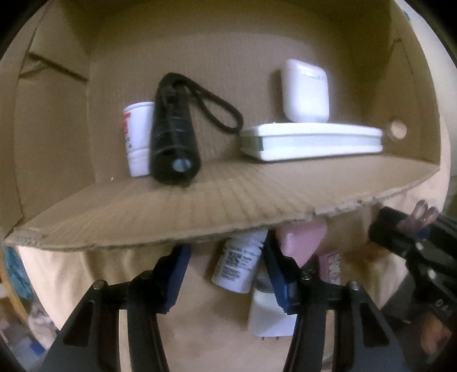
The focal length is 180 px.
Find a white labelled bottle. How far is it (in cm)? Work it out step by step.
Position in the image: (240, 263)
Endpoints: (222, 251), (259, 262)
Span in the image = √((259 - 222)² + (262 - 251)²) = 39 px
Physical span ≈ 2.3 cm
Distance = focal length · physical span / span in the image = 180 · 2.3 / 39 = 10.6 cm
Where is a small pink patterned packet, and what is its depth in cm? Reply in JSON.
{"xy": [331, 266], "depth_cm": 11.5}
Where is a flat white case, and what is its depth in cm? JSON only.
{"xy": [311, 142], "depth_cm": 7.9}
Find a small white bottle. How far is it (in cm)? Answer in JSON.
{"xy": [137, 137], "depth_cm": 8.1}
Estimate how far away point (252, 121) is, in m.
0.109
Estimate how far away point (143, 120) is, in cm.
8.0
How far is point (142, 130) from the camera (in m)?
0.081
